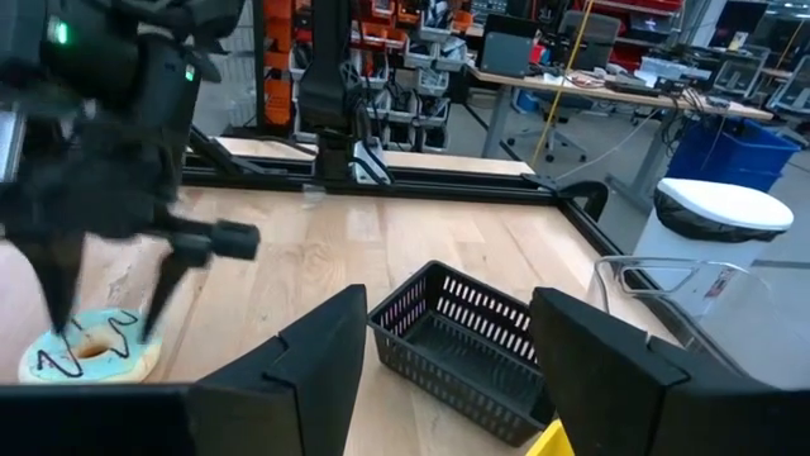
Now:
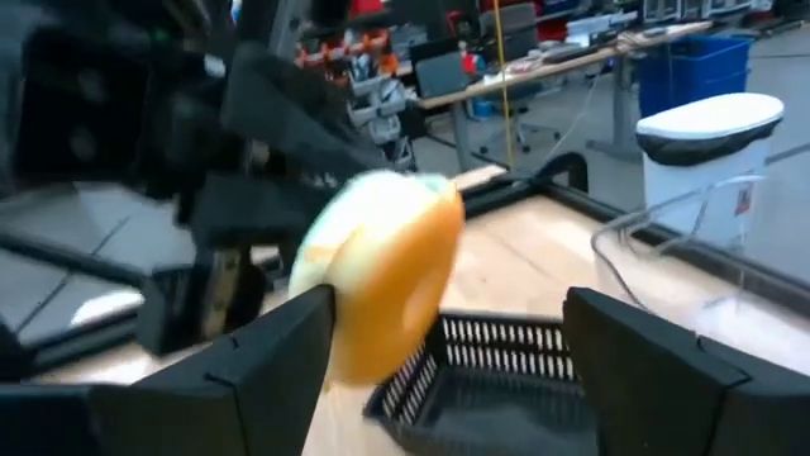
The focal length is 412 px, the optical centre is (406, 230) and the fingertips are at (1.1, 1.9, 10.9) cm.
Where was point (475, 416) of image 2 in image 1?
[444, 354]
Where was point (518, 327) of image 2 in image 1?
[499, 302]
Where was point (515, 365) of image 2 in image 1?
[489, 332]
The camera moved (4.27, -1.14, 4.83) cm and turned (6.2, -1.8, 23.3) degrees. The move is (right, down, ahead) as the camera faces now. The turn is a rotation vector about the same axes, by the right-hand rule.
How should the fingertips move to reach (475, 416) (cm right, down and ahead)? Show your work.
In image 1: (444, 354)
Lens distortion: small
With the camera's turn undone = (444, 354) rotated by (-6.2, 1.8, -23.3) degrees = (516, 375)
Parallax in x = 516 - 475 = 41 px
Pixels from centre = 516 - 406 = 110 px
Depth = (focal length × move right - pixels from centre × move ahead) / parallax = (412 × 4.27 - 110 × 4.83) / 41 = (1759.24 - 531.3) / 41 = 1227.94 / 41 = 29.9 cm
Right of the camera = (x - centre x) × depth / focal length = (475 - 406) × 29.9 / 412 = 5.0 cm
Down from the camera = (y - centre y) × depth / focal length = (416 - 230) × 29.9 / 412 = 13.5 cm
Offset = (right, down, depth) - fingertips = (5.0, 13.5, 29.9) - (1.1, 1.9, 10.9) = (3.9, 11.6, 19.0) cm
If I closed now, would that point be between the fingertips? no
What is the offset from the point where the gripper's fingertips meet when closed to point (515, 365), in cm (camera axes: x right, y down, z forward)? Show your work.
In image 1: (489, 332)
Lens distortion: small
With the camera's turn undone = (489, 332) rotated by (-6.2, 1.8, -23.3) degrees = (549, 335)
Parallax in x = 549 - 515 = 34 px
Pixels from centre = 549 - 406 = 143 px
Depth = (focal length × move right - pixels from centre × move ahead) / parallax = (412 × 4.27 - 143 × 4.83) / 34 = (1759.24 - 690.69) / 34 = 1068.55 / 34 = 31.4 cm
Right of the camera = (x - centre x) × depth / focal length = (515 - 406) × 31.4 / 412 = 8.3 cm
Down from the camera = (y - centre y) × depth / focal length = (365 - 230) × 31.4 / 412 = 10.3 cm
Offset = (right, down, depth) - fingertips = (8.3, 10.3, 31.4) - (1.1, 1.9, 10.9) = (7.2, 8.4, 20.5) cm
If I closed now, would that point be between the fingertips? no
